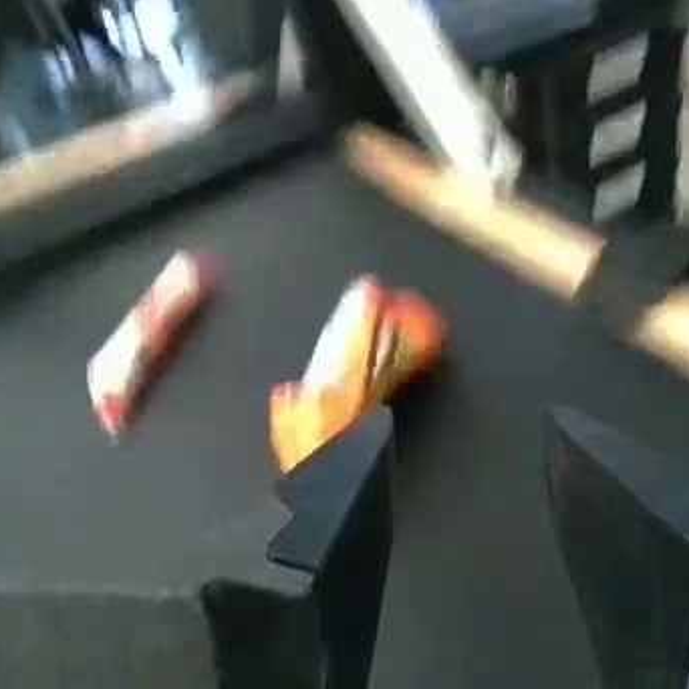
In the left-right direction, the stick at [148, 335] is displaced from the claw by 11 centimetres to the left.
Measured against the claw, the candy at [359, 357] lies left.
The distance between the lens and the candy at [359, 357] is 17 centimetres.
